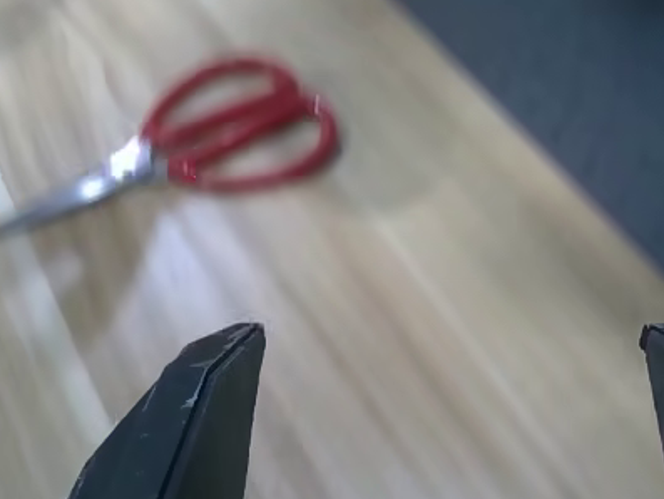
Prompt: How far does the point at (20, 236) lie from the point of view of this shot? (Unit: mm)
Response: 301 millimetres

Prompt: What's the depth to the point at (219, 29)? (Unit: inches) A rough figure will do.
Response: 15 inches

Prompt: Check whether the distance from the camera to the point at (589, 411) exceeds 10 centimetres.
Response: yes

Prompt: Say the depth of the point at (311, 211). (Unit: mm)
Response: 312 millimetres

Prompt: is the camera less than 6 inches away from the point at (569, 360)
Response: no

